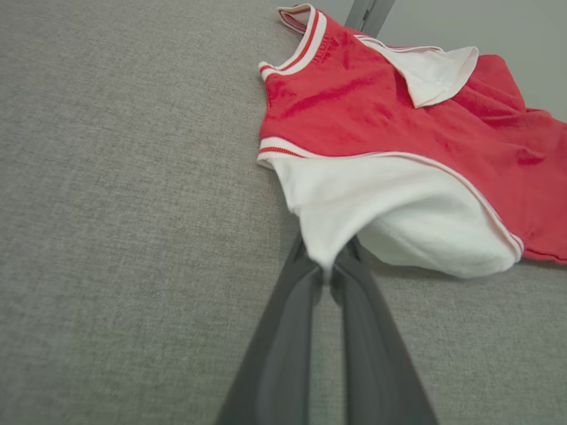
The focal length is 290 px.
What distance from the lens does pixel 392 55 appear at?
0.806 ft

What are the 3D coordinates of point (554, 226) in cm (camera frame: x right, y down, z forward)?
(20.1, 1.1, 18.7)

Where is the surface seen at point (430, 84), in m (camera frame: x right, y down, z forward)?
(0.135, -0.118, 0.244)

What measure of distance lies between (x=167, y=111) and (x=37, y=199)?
7.2cm

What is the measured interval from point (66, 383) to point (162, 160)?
0.093m

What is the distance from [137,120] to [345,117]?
0.403 feet

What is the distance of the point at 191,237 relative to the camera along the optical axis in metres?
0.127

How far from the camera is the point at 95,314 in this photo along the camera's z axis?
0.350 feet

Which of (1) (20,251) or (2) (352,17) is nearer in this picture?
(1) (20,251)

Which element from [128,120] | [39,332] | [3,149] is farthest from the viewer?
[128,120]

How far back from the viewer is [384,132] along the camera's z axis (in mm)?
192

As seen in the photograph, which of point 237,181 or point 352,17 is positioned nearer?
point 237,181

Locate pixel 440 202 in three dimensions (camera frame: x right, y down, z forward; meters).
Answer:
(0.071, -0.004, 0.122)

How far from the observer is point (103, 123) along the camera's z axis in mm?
146

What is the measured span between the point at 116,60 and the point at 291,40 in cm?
14.5

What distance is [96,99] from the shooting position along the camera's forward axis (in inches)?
6.01

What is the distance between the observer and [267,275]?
0.127 meters

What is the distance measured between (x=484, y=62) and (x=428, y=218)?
0.327m

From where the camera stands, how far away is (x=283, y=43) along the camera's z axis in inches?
9.49

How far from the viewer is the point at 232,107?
0.572 feet

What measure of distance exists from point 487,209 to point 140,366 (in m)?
0.168

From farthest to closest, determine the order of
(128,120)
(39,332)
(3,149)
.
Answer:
1. (128,120)
2. (3,149)
3. (39,332)

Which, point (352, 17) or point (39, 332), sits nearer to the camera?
point (39, 332)
